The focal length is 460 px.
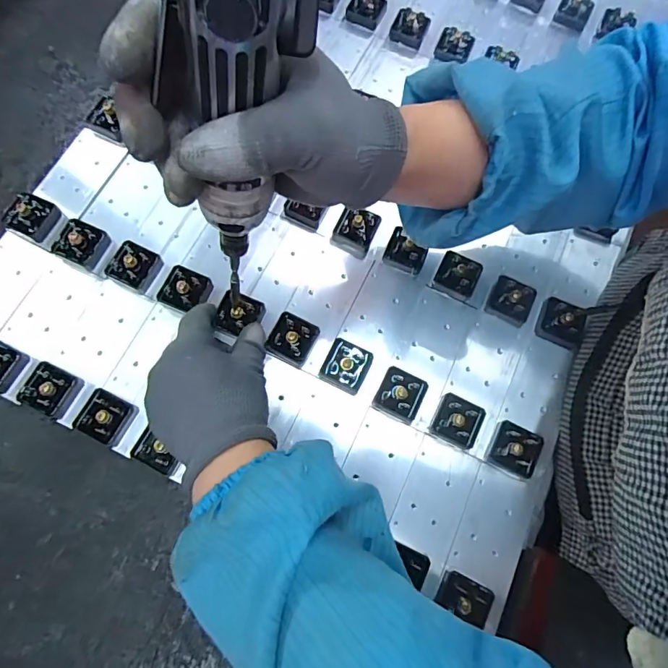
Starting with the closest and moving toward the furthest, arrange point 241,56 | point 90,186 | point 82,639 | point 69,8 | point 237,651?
point 241,56 → point 237,651 → point 82,639 → point 90,186 → point 69,8

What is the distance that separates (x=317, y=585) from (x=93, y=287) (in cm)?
31.5

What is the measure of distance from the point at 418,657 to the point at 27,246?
430 mm

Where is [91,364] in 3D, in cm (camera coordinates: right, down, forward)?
(-20.0, 2.5, 38.1)

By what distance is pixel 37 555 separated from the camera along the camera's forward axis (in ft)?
1.178

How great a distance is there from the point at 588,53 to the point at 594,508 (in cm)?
29.8

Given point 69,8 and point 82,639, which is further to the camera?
point 69,8

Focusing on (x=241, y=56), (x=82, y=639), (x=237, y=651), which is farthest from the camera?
(x=82, y=639)

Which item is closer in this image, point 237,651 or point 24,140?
point 237,651

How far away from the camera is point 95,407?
35.6cm

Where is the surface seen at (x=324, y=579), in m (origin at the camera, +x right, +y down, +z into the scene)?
(-0.005, 0.118, 0.222)

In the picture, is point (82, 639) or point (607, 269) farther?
point (607, 269)

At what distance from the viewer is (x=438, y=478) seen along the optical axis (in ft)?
1.205

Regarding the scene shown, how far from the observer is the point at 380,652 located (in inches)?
7.89

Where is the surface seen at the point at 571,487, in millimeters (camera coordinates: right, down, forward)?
(185, 120, 360)

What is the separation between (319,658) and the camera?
0.202 metres

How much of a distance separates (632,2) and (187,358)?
680 mm

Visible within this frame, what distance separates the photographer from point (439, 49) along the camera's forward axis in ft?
1.592

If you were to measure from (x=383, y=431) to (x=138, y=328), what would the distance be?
224 mm

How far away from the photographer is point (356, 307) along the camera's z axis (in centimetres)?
40.5

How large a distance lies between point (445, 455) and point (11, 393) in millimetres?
353

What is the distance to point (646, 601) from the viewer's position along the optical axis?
0.690 feet

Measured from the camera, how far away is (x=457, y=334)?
40.2cm
